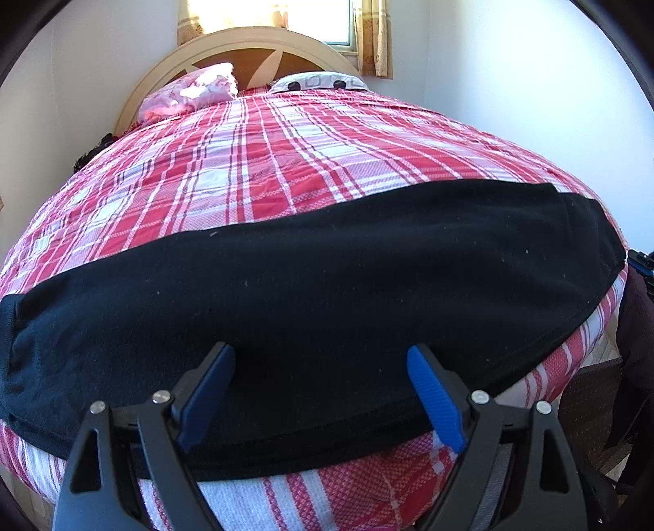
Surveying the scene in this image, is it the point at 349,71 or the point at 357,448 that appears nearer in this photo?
the point at 357,448

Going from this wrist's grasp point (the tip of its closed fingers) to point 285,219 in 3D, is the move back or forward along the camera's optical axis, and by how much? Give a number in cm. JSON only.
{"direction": "forward", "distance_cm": 3.3}

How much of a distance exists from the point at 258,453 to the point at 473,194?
225mm

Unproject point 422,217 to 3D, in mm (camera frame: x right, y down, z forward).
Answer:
(69, -42, 155)

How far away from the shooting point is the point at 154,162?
329 mm

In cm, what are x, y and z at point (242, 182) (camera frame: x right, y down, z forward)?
(-8.4, -10.6, 25.2)

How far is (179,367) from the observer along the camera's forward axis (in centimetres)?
9.9

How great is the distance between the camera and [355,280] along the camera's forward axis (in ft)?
0.394

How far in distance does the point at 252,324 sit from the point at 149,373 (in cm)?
6.0

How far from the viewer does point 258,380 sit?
3.86 inches

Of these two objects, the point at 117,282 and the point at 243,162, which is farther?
the point at 243,162

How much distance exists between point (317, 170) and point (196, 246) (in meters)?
0.152

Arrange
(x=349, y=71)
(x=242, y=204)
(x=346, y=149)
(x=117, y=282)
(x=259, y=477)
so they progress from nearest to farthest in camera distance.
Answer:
1. (x=259, y=477)
2. (x=117, y=282)
3. (x=242, y=204)
4. (x=346, y=149)
5. (x=349, y=71)

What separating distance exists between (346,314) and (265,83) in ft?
5.885

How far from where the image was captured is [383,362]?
0.102 m

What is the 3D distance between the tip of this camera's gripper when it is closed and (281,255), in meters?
0.052

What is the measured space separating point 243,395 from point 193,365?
0.090 ft

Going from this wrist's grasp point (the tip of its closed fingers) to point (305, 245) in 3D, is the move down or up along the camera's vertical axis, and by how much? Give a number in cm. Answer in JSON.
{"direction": "up", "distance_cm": 5.3}

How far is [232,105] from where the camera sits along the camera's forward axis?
0.800 metres

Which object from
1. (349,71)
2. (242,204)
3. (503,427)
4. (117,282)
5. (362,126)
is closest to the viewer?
(503,427)

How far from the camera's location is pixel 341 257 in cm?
12.7

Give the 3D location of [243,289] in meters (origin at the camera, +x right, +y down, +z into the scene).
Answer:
(-0.037, 0.005, 0.119)

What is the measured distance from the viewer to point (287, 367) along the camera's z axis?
0.101 meters

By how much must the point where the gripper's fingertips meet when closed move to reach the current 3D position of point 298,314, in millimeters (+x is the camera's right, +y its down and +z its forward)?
(-9, -19, -18)

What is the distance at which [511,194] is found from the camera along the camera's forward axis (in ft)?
0.571

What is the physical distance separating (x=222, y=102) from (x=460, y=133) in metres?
1.021

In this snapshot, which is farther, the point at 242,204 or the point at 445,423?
the point at 242,204
